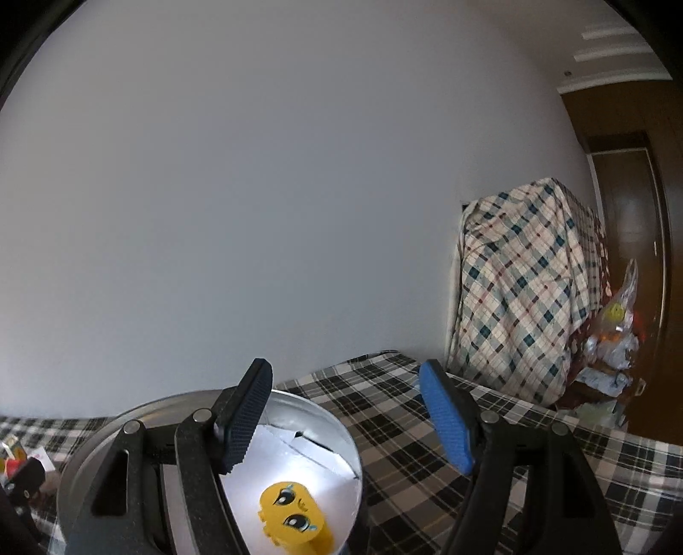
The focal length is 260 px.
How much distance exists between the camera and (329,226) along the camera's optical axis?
1.389 feet

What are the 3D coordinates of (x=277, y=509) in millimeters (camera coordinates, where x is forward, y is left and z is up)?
(128, 45, -145)

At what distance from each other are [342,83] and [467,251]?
0.454 m

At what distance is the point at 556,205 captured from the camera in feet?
1.516

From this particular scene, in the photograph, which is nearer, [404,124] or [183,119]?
[183,119]

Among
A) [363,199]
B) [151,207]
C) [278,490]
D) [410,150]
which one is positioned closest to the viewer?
[278,490]

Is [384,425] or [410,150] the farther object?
[410,150]

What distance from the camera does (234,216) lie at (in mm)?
352

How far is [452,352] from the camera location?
1.880 feet

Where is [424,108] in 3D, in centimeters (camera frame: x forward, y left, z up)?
(49.5, -19.3, 44.8)

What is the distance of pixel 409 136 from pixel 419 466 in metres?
0.581

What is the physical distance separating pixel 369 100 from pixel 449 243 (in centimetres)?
36.2

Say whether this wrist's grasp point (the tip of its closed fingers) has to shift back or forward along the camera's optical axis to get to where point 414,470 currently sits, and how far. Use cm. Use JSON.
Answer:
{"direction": "forward", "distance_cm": 6.6}

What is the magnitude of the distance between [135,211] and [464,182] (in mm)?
702

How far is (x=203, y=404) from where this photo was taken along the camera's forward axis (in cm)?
25.6

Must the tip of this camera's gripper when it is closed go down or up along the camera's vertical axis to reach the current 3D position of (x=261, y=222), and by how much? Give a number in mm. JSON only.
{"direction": "up", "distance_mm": 144}

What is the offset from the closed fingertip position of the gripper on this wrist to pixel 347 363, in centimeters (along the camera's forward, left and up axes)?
(32.5, -0.4, -8.6)

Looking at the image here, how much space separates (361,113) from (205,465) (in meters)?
0.549

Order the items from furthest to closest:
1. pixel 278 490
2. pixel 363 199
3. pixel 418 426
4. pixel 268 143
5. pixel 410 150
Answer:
pixel 410 150, pixel 363 199, pixel 268 143, pixel 418 426, pixel 278 490

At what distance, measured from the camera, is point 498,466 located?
46 mm

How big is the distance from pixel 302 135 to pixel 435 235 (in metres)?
0.341

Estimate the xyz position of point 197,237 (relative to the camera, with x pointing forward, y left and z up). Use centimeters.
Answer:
(32.9, 21.2, 8.1)

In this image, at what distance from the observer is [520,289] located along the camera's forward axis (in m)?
0.492

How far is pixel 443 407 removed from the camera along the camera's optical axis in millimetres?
78

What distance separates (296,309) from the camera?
410 millimetres

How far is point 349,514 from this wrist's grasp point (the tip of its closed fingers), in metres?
0.131

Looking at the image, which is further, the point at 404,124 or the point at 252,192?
the point at 404,124
